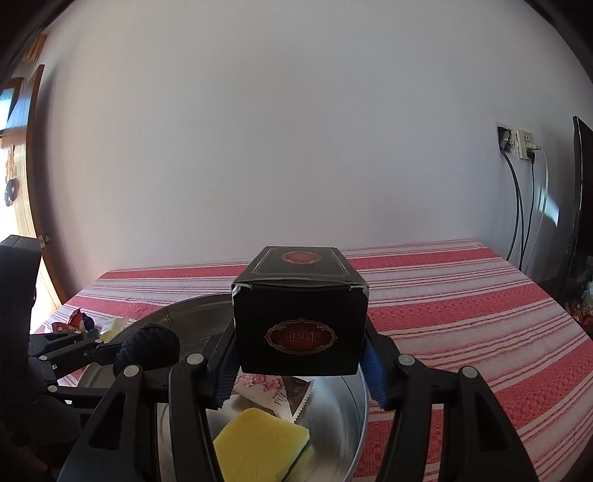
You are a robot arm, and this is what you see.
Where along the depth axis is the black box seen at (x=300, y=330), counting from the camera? Around 3.4 in
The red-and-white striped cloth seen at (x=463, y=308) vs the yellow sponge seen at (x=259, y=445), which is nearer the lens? The yellow sponge
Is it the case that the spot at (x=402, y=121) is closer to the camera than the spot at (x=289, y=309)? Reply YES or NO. NO
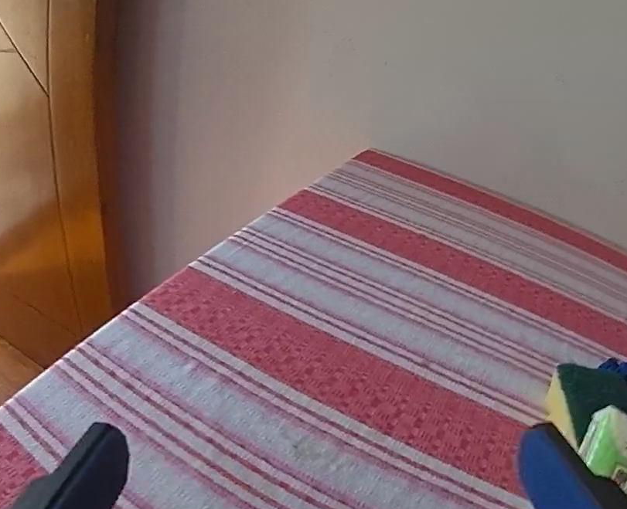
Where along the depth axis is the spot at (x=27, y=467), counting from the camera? Around 6.4 in
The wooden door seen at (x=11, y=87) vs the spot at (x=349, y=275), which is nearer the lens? The spot at (x=349, y=275)
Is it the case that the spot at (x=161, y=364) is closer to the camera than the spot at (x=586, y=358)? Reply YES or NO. YES
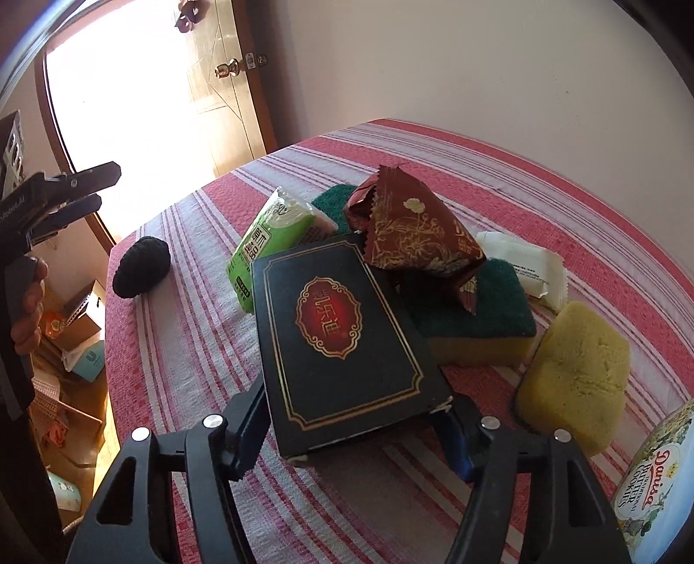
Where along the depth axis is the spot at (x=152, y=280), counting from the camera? Around 8.2 in
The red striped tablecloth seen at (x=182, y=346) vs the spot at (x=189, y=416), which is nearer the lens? The spot at (x=189, y=416)
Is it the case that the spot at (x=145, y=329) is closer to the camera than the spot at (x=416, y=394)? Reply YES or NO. NO
